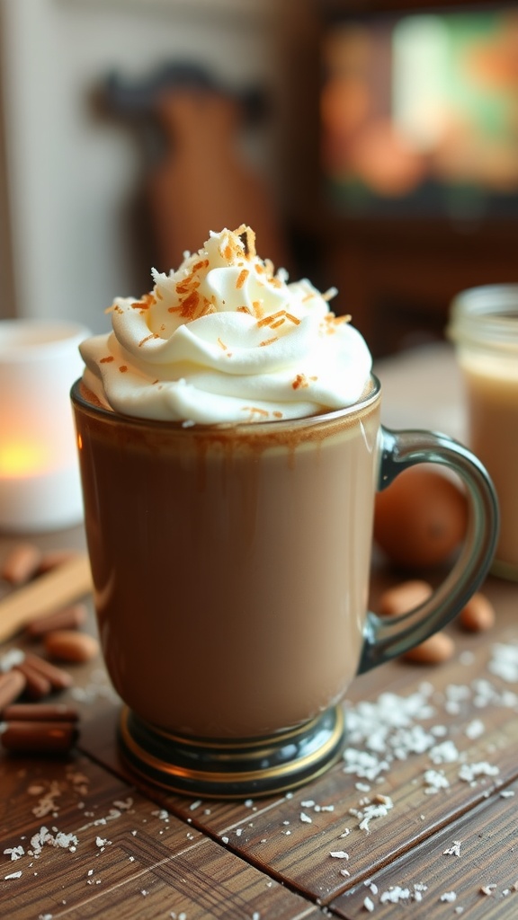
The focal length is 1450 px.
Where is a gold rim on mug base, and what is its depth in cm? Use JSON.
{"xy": [231, 757], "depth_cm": 40.2}
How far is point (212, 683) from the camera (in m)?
0.385
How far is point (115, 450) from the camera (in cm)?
37.3
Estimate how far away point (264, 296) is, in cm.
40.0
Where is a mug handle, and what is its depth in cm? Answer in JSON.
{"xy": [468, 561], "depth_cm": 42.2}
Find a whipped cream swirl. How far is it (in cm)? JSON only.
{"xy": [227, 344], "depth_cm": 38.2}
